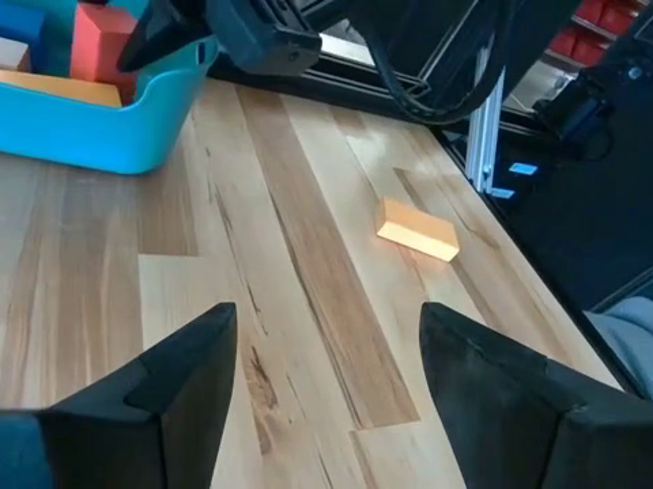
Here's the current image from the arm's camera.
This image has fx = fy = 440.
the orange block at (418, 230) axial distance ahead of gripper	20.3 cm
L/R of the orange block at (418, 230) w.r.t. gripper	right
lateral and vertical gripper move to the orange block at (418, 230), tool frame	right by 7.8 cm / down by 4.0 cm
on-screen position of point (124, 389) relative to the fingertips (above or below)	below
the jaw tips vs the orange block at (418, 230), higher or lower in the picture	lower
